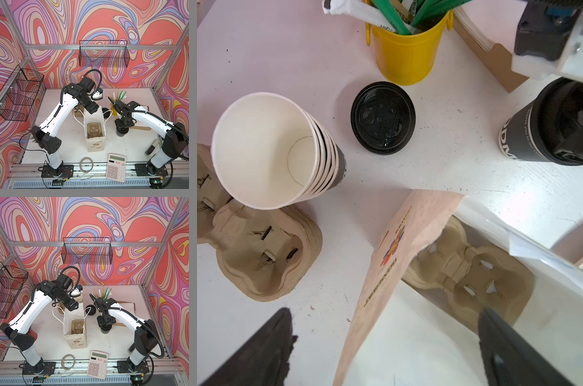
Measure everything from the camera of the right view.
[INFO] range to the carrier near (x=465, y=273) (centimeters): 33
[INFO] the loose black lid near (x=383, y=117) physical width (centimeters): 9
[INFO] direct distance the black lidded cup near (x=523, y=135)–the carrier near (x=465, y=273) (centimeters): 19
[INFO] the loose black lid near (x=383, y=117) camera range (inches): 13
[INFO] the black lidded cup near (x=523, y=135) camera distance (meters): 0.26
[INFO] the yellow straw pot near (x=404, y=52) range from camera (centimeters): 27
